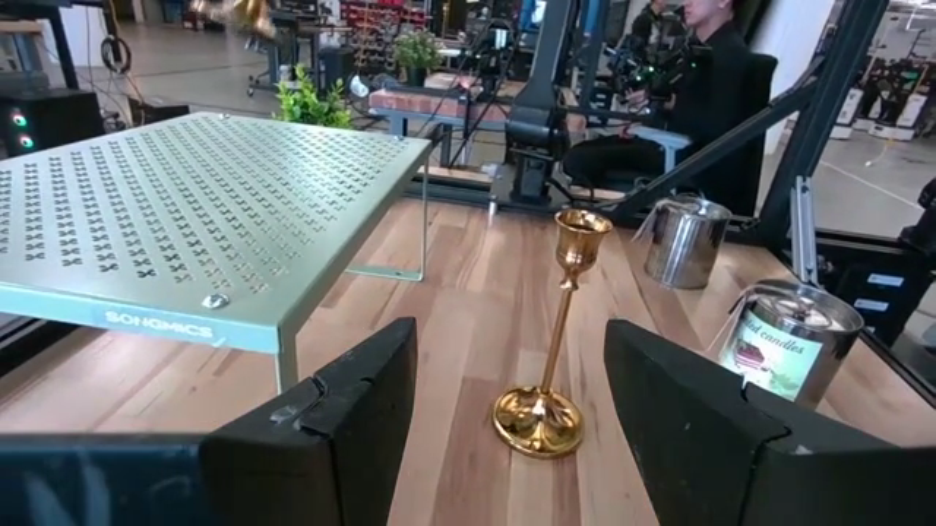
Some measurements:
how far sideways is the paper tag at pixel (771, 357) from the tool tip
21.7 cm right
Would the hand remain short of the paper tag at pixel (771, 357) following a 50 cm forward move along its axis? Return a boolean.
False
